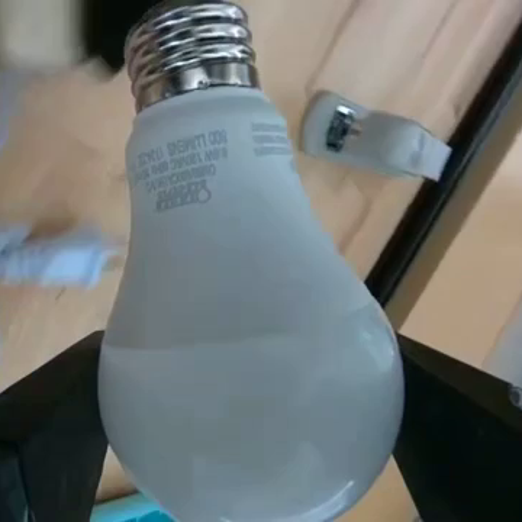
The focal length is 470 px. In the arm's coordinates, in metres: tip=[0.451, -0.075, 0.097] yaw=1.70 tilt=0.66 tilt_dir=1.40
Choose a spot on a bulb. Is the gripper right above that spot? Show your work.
Bulb: pixel (250, 383)
Spot straight below the gripper: (49, 188)
Error right in the picture: about -0.017 m (as if seen from straight overhead; perspective puts the point's pixel right of the landing spot)
Error up in the picture: about 0.013 m (as if seen from straight overhead; perspective puts the point's pixel below the landing spot)
Picture right, in the arm's axes = (cos(yaw), sin(yaw)) = (cos(1.70), sin(1.70)) = (-0.129, 0.992)
Picture up, in the arm's axes = (-sin(yaw), cos(yaw)) = (-0.992, -0.129)
Move = error right * picture right + error up * picture up = -0.017 * (-0.129, 0.992) + 0.013 * (-0.992, -0.129) = (-0.011, -0.019) m
Target = tip + move = (0.451, -0.075) + (-0.011, -0.019) = (0.440, -0.094) m
Distance to move = sqrt((-0.011)^2 + (-0.019)^2) = 0.022 m
Lined up (within 0.02 m)? 0.022 >= 0.02, so no
